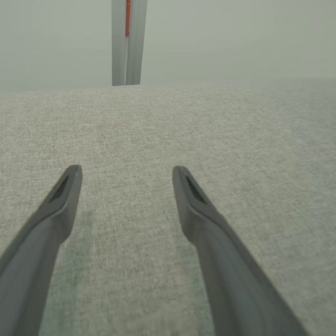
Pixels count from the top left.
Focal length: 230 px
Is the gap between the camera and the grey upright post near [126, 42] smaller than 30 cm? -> no
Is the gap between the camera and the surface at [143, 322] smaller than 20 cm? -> yes
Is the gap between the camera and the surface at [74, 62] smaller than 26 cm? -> no
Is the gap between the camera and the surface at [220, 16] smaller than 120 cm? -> yes
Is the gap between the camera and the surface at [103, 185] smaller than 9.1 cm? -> no
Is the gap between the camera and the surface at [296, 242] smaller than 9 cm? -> no
